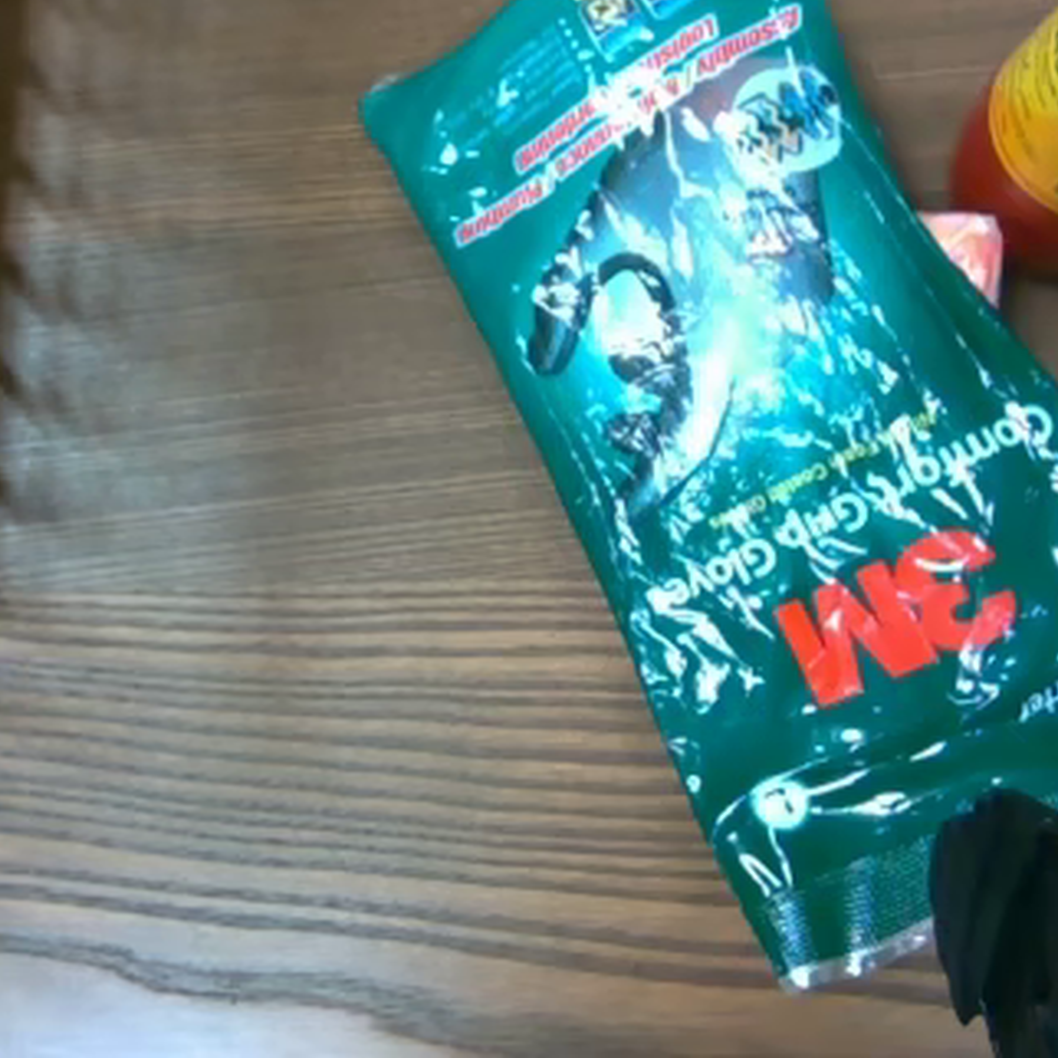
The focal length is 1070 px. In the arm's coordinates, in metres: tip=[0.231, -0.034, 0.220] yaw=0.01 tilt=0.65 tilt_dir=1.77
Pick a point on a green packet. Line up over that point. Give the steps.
Green packet: pixel (928, 632)
Going straight down, the gripper lands at: (555, 716)
Gap right in the image ≈ 0.096 m
Gap up in the image ≈ 0.025 m
Image right, in the arm's axes = (cos(yaw), sin(yaw)) = (cos(0.01), sin(0.01)) = (1.000, 0.010)
Image up, in the arm's axes = (-sin(yaw), cos(yaw)) = (-0.010, 1.000)
Move = gap right × image right + gap up × image up = 0.096 × (1.000, 0.010) + 0.025 × (-0.010, 1.000) = (0.096, 0.026) m
New position = tip + move = (0.231, -0.034) + (0.096, 0.026) = (0.327, -0.008) m
Length of the move = √(0.096² + 0.026²) = 0.099 m
Lined up before the move (within 0.02 m)? 0.099 ≥ 0.02, so no
